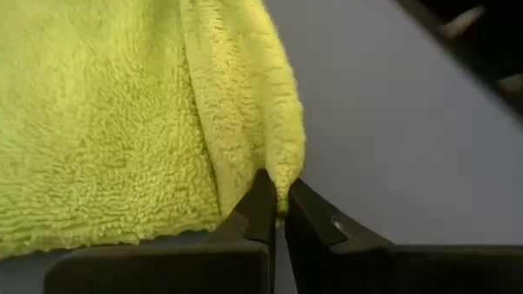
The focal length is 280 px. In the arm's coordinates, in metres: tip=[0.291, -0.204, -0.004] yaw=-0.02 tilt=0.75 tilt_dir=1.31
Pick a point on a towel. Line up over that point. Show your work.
Towel: pixel (278, 175)
Spot straight below the gripper: (266, 199)
Offset right in the picture ≈ -0.004 m
Offset up in the picture ≈ 0.003 m
Picture right, in the arm's axes = (cos(yaw), sin(yaw)) = (cos(-0.02), sin(-0.02)) = (1.000, -0.020)
Picture up, in the arm's axes = (-sin(yaw), cos(yaw)) = (0.020, 1.000)
Move = offset right × picture right + offset up × picture up = -0.004 × (1.000, -0.020) + 0.003 × (0.020, 1.000) = (-0.004, 0.003) m
New position = tip + move = (0.291, -0.204) + (-0.004, 0.003) = (0.287, -0.201) m
Distance to move = √((-0.004)² + 0.003²) = 0.005 m
Lined up before the move (within 0.02 m)? 0.005 < 0.02, so yes
